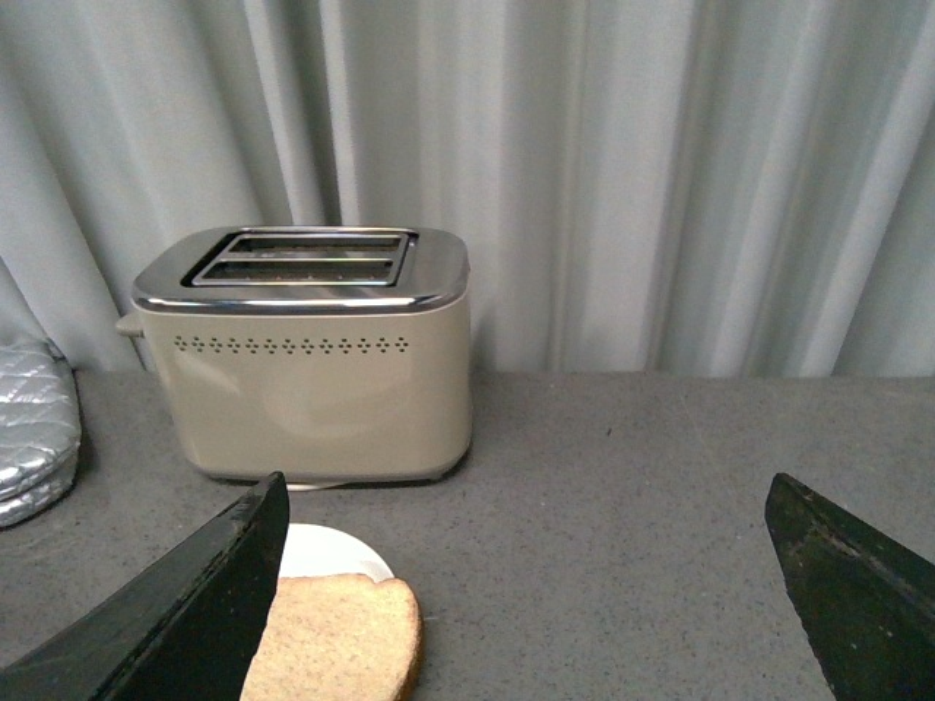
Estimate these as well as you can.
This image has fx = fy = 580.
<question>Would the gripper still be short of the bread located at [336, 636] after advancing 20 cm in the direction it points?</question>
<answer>No.</answer>
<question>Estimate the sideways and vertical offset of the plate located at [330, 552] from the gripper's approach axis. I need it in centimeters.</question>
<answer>11.0 left, then 26.9 down</answer>
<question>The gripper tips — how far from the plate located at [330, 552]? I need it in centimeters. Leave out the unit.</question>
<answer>36.6</answer>
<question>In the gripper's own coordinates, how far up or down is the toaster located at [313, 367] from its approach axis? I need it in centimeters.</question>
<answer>15.0 down</answer>
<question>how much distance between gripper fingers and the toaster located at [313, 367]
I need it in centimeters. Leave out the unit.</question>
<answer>34.8</answer>
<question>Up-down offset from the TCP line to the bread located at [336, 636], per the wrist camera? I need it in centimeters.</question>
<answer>25.9 down</answer>
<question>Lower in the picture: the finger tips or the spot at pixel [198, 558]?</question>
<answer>The spot at pixel [198, 558].</answer>
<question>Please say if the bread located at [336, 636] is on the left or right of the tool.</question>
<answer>left</answer>
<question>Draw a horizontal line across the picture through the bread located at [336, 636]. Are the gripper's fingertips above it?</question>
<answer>Yes.</answer>
